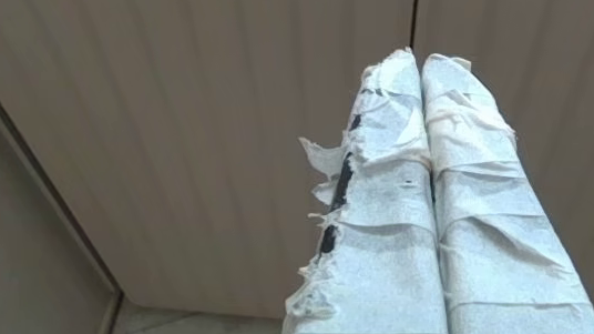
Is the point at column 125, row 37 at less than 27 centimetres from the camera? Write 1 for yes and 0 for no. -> 0
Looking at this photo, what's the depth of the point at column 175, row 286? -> 118.8 centimetres
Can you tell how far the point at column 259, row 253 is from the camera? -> 102.7 centimetres
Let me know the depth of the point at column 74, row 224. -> 108.0 centimetres
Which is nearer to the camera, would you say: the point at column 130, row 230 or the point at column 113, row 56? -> The point at column 113, row 56
